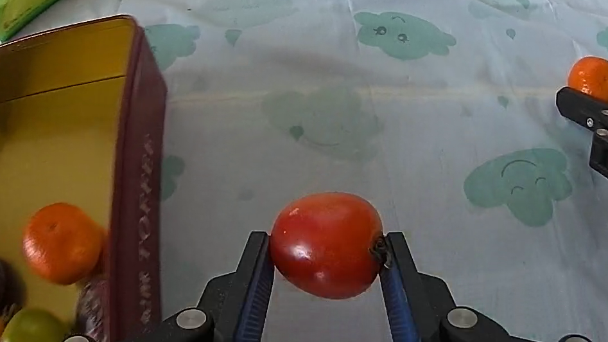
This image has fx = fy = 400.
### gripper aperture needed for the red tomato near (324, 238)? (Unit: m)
0.028 m

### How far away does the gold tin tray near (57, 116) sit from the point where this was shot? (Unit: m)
0.203 m

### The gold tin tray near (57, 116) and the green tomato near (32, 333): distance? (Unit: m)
0.137 m

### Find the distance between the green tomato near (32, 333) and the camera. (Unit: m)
0.114 m

